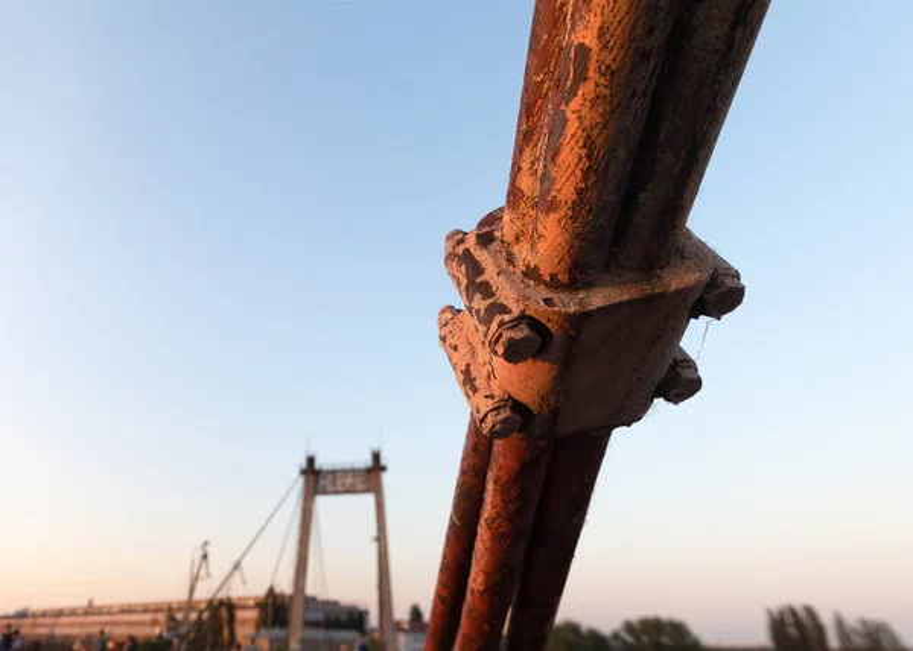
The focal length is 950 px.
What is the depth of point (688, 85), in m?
0.54
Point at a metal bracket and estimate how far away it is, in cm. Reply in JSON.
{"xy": [575, 336], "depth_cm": 63.1}
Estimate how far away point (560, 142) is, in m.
0.56
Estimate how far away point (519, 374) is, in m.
0.68
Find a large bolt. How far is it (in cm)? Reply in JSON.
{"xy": [679, 379], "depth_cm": 72.5}
